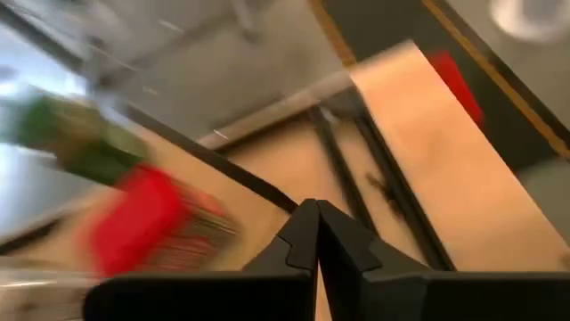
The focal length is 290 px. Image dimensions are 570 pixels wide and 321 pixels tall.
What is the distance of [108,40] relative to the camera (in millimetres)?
2106

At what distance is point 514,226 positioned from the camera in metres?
0.300

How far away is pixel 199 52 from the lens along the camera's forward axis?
1740 mm

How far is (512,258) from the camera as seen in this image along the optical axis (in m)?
0.289

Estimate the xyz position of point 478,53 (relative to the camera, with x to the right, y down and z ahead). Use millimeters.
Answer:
(780, -453, 1190)

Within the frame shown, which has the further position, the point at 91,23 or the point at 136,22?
the point at 91,23

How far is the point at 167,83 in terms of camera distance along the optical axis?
5.623 ft

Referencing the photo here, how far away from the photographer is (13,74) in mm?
2282

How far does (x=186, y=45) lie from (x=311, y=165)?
67.73 inches

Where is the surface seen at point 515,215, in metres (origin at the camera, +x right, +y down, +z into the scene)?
(0.239, 0.056, 0.305)

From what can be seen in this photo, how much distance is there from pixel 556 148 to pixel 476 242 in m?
0.972

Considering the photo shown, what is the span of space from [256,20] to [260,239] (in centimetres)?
161.6

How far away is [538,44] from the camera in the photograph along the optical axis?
1.114m

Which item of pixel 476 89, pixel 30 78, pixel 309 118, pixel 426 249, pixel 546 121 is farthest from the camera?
pixel 30 78

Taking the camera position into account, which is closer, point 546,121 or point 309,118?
point 309,118

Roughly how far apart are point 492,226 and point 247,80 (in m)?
1.400

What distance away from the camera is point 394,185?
1.126 feet
